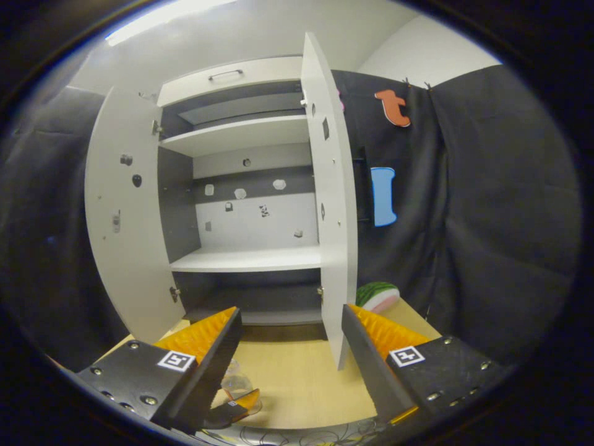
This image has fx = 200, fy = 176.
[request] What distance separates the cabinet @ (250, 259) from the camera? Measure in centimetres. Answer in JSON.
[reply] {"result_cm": 62.4}
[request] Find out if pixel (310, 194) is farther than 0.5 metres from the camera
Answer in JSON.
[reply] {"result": true}
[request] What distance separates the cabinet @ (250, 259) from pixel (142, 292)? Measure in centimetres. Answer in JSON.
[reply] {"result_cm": 36.2}
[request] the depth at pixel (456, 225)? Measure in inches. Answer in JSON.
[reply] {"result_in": 32.2}
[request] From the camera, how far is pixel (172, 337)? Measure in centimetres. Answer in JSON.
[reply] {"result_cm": 8.2}
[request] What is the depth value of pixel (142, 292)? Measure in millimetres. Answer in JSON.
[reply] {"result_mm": 354}
